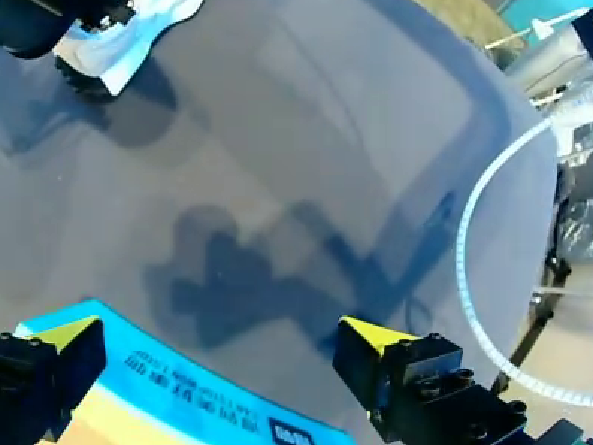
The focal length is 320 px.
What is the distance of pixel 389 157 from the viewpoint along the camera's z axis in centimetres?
38.5

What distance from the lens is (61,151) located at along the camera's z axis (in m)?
0.296

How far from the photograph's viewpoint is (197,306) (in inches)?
12.65

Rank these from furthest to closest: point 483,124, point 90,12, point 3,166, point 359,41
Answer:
point 483,124, point 359,41, point 3,166, point 90,12

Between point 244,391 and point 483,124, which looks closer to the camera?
point 244,391

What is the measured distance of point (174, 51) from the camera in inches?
13.22

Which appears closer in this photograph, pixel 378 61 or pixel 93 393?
pixel 93 393

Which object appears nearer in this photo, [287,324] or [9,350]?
[9,350]

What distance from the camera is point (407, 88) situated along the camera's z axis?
1.321 ft

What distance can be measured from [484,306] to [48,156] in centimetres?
63.8

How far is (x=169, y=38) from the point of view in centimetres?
33.6

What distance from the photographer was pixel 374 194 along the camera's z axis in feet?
1.234

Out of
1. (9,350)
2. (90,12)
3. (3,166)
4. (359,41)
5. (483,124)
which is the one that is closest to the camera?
(9,350)

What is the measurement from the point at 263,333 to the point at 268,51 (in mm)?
342

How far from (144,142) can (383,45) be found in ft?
1.181

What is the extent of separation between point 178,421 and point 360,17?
1.757 ft

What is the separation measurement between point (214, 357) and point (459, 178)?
39.5 centimetres

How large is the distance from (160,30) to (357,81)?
0.266 meters

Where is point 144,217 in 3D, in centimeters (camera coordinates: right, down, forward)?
(-16.5, -0.5, 31.6)

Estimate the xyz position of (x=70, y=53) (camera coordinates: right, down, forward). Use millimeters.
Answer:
(-219, -174, 224)

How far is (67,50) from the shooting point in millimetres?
221

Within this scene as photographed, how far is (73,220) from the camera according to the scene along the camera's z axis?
0.296 metres

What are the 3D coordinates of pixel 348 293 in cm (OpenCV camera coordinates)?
(6.3, 8.2, 36.0)
